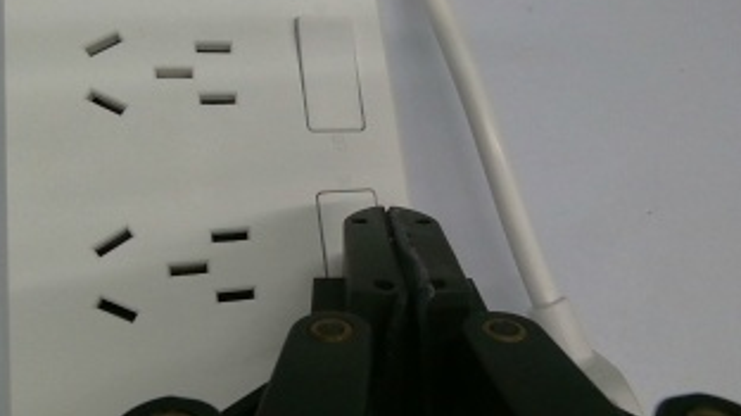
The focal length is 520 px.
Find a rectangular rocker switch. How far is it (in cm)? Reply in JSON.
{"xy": [328, 72], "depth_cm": 12.3}
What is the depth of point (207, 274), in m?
0.108
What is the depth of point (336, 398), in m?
0.061
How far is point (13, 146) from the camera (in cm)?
10.4
